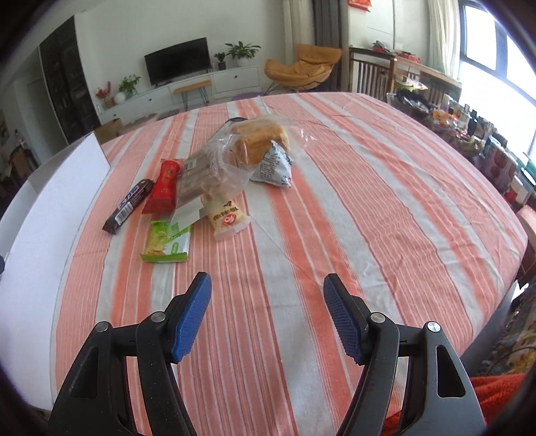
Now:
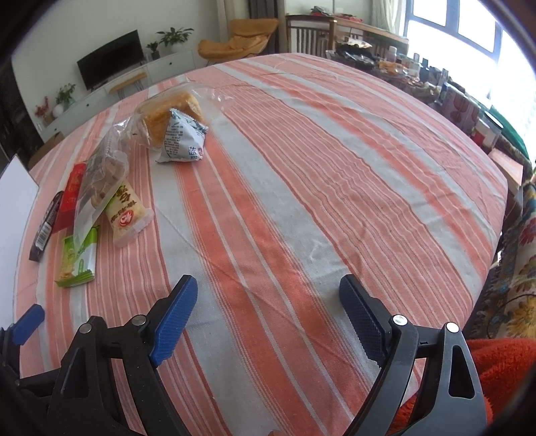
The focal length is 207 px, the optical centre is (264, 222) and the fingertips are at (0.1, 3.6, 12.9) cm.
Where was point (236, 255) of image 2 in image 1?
[315, 263]
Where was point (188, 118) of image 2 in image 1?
[281, 150]
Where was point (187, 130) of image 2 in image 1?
[282, 161]
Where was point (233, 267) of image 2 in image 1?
[312, 270]
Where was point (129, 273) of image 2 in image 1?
[225, 261]
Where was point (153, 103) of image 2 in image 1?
[249, 127]
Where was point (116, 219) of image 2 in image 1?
[220, 218]
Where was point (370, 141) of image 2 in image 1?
[416, 194]
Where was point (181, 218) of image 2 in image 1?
[273, 229]
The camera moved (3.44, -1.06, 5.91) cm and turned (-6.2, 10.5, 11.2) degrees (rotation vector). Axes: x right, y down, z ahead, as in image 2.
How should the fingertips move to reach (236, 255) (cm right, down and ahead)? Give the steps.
In image 1: (315, 263)
Lens distortion: too large to triangulate
Depth by eye ≈ 13.2 cm
Right of the camera = (x - centre x) × depth / focal length = (236 - 264) × 13.2 / 207 = -1.8 cm
Down from the camera = (y - centre y) × depth / focal length = (255 - 222) × 13.2 / 207 = 2.1 cm
From the fingertips = (right, down, depth) - fingertips = (-1.8, 2.1, 13.2) - (0.1, 3.6, 12.9) = (-1.9, -1.5, 0.3) cm
If I closed now, would that point be between the fingertips? maybe
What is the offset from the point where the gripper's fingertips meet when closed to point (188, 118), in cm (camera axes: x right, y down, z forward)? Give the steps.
In image 1: (281, 150)
Lens distortion: too large to triangulate
Depth by eye ≈ 18.2 cm
Right of the camera ≈ -7.8 cm
Down from the camera ≈ -10.6 cm
From the fingertips = (right, down, depth) - fingertips = (-7.8, -10.6, 18.2) - (0.1, 3.6, 12.9) = (-7.9, -14.2, 5.3) cm
If I closed now, would that point be between the fingertips? no
